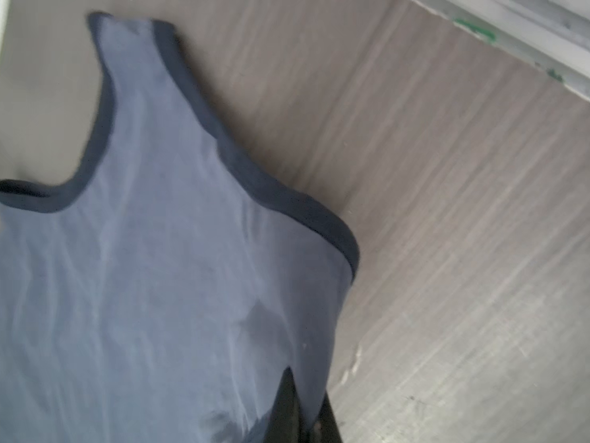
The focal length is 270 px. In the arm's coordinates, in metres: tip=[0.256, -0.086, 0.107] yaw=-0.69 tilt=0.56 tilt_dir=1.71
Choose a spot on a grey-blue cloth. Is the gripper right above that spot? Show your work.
Grey-blue cloth: at (135, 289)
Going straight down, the gripper lands at: (375, 303)
Offset right in the image ≈ -0.195 m
Offset up in the image ≈ -0.001 m
Image right, in the arm's axes = (cos(yaw), sin(yaw)) = (cos(-0.69), sin(-0.69)) = (0.771, -0.637)
Image up, in the arm's axes = (-sin(yaw), cos(yaw)) = (0.637, 0.771)
Move = offset right · image right + offset up · image up = -0.195 · (0.771, -0.637) + (-0.001) · (0.637, 0.771) = (-0.151, 0.123) m
Target = tip + move = (0.256, -0.086) + (-0.151, 0.123) = (0.105, 0.037) m
Length of the move = √((-0.151)² + 0.123²) = 0.195 m
Lined up (within 0.02 m)? 0.195 ≥ 0.02, so no
